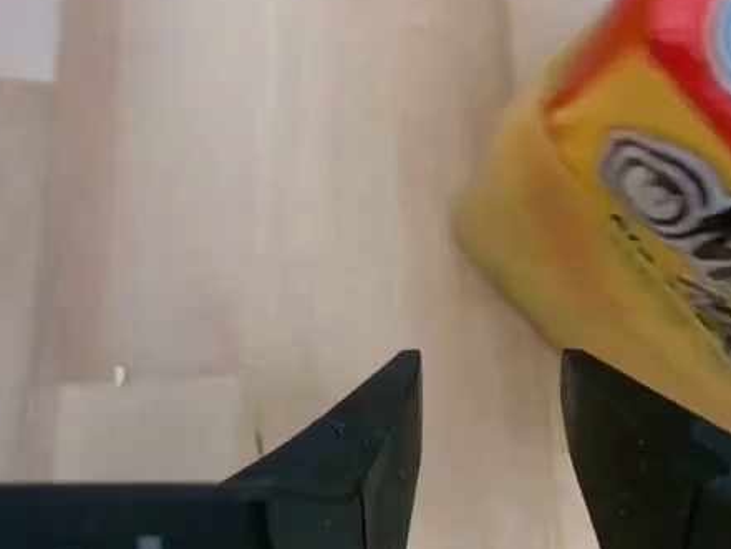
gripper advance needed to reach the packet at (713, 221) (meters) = 0.007
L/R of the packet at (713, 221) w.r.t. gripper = right
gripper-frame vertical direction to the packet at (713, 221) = up
